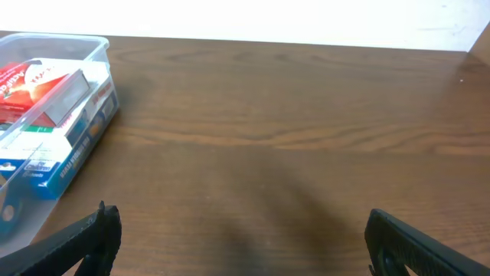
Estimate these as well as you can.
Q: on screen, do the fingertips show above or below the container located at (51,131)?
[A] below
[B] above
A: [A]
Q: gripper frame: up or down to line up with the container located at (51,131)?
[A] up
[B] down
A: [B]
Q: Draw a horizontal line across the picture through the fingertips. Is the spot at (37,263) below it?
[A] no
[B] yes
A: [B]
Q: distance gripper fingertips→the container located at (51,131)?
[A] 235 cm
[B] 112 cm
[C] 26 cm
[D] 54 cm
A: [C]
